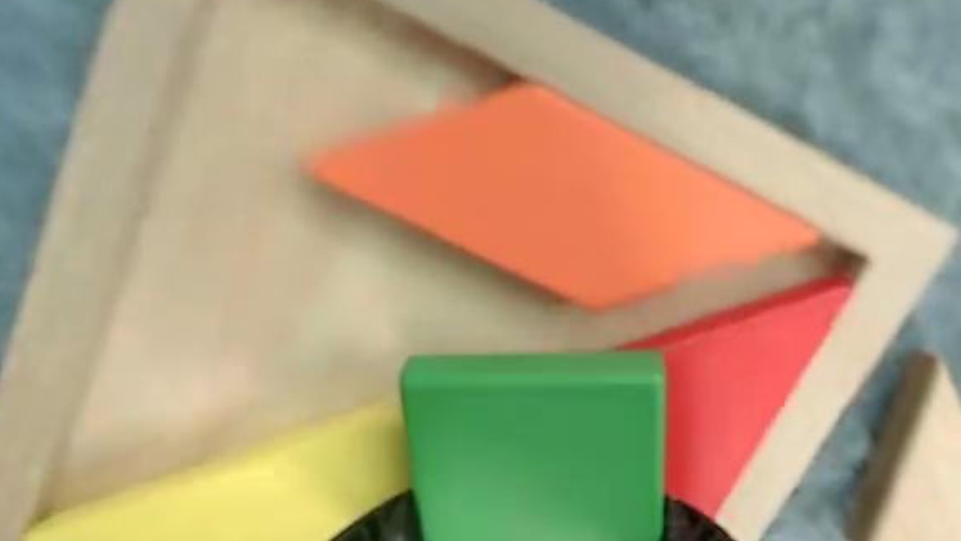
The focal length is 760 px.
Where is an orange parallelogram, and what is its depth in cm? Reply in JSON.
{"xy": [563, 195], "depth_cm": 10.7}
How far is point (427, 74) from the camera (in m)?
0.11
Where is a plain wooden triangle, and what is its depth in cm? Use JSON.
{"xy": [934, 479], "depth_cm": 12.1}
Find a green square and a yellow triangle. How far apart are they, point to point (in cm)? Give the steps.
Green square: pixel (535, 464), depth ≈ 10.4 cm
Yellow triangle: pixel (237, 521), depth ≈ 12.3 cm
Difference in the image plane ≈ 4.9 cm
Depth difference = 12.3 - 10.4 = 1.9 cm
Total distance = sqrt(difference in the image plane^2 + depth difference^2) = sqrt(4.9^2 + 1.9^2) = 5.3 cm
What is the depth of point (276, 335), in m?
0.12
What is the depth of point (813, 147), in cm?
11.5
